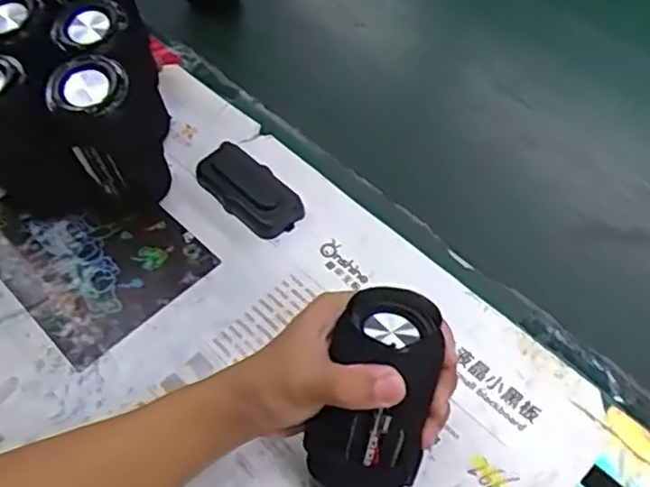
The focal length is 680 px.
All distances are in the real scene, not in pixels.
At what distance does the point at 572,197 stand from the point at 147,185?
39.4 cm

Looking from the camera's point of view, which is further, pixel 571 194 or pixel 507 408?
pixel 571 194

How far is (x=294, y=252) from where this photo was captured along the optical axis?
23.48 inches

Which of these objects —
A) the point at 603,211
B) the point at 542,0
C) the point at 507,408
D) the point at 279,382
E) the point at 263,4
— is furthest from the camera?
the point at 542,0

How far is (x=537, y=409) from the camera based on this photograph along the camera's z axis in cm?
51.0

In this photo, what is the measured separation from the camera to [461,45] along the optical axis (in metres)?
1.058

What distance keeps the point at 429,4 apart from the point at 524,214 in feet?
1.594

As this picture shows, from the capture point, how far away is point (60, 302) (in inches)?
22.82

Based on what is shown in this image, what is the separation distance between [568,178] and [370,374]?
362 mm

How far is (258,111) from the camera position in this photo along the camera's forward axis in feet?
2.245

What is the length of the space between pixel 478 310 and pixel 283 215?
0.187 meters

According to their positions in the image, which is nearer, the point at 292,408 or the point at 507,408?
the point at 292,408

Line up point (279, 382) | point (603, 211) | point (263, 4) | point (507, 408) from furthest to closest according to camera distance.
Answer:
1. point (263, 4)
2. point (603, 211)
3. point (507, 408)
4. point (279, 382)

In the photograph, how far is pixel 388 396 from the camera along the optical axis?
1.215ft

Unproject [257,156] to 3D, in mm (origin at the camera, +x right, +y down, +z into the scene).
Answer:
(-65, -85, 660)

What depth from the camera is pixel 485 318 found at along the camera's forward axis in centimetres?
55.4

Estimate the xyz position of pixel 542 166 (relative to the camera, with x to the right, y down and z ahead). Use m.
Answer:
(0.207, -0.074, 0.647)

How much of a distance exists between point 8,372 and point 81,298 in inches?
3.20

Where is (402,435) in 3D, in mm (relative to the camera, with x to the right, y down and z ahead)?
(45, 112, 397)

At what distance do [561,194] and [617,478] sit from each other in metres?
0.269

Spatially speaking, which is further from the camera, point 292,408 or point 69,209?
point 69,209

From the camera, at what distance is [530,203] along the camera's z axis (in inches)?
25.93

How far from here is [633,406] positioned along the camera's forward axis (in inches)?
19.96
